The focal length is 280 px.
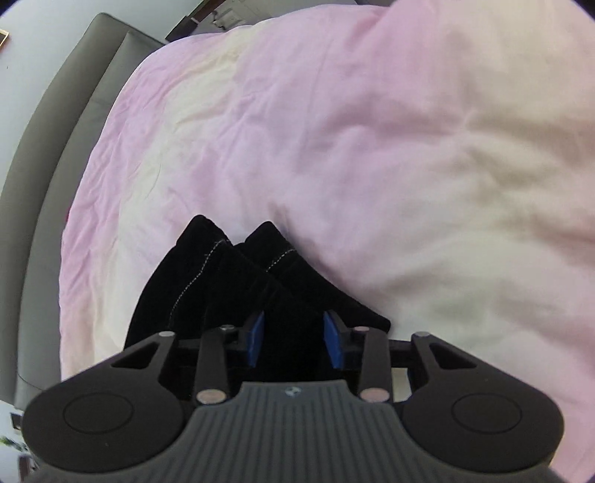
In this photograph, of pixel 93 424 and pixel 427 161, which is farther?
pixel 427 161

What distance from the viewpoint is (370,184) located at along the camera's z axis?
17.0 centimetres

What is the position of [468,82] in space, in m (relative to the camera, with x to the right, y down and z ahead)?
(0.100, -0.099, 0.116)

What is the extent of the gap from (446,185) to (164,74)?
618 mm

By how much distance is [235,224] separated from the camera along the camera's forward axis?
244 mm

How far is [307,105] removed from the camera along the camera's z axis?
0.638ft

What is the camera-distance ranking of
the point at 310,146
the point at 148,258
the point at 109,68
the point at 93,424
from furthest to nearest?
1. the point at 109,68
2. the point at 148,258
3. the point at 310,146
4. the point at 93,424

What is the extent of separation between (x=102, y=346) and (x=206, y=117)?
425mm

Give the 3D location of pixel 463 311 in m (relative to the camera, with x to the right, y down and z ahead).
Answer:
(0.084, 0.030, 0.118)

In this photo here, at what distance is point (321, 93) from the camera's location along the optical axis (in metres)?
0.182

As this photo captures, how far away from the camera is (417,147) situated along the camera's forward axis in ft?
0.493

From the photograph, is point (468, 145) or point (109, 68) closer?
point (468, 145)

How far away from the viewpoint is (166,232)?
28.6 cm

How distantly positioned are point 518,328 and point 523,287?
0.065 feet

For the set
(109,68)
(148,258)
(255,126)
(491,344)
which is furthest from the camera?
(109,68)

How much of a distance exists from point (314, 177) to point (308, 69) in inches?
3.66

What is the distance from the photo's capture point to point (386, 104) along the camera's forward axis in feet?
0.502

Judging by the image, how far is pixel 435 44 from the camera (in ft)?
0.404

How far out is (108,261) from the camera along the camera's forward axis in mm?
435

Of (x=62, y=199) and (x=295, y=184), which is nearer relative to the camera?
(x=295, y=184)

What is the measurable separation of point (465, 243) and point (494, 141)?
0.199 feet

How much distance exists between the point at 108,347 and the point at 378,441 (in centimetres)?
49.1

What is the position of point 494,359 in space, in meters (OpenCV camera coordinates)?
(0.095, 0.052, 0.100)
